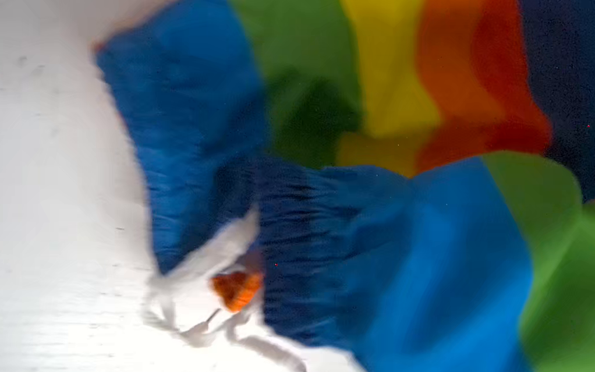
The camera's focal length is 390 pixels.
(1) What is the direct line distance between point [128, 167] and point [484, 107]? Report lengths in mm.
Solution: 250
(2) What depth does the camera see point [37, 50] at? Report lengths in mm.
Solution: 182
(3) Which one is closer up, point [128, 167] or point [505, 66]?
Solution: point [128, 167]
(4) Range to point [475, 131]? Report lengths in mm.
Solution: 294
